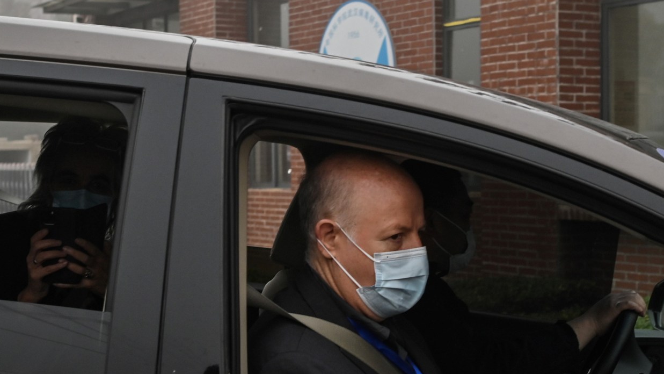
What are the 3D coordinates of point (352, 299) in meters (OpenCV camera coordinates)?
(0.04, 0.21, 2.02)

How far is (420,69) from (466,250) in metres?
9.34

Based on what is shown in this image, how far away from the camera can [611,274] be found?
8.17ft

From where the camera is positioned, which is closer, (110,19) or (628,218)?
(628,218)

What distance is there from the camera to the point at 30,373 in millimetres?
1563

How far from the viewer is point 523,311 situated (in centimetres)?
282

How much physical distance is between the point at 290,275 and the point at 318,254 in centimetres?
10

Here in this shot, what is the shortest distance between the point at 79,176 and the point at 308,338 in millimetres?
888

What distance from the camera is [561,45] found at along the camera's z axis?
30.9ft

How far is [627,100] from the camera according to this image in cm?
941

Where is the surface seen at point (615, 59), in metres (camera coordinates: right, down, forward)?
(2.51, -1.13, 9.50)

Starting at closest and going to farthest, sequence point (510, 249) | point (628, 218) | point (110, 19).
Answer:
point (628, 218)
point (510, 249)
point (110, 19)

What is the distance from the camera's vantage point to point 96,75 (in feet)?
5.42

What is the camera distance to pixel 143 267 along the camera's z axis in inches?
61.8

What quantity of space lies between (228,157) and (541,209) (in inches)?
24.0

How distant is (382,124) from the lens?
1638mm

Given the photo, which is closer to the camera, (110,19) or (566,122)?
(566,122)

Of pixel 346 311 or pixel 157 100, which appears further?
pixel 346 311

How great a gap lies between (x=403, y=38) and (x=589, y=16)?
2.92 meters

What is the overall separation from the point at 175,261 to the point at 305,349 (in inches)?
12.5

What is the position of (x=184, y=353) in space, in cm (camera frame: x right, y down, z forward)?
(-21, 24, 154)

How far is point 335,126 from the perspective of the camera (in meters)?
1.65

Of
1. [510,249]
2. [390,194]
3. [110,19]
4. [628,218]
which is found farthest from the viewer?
[110,19]
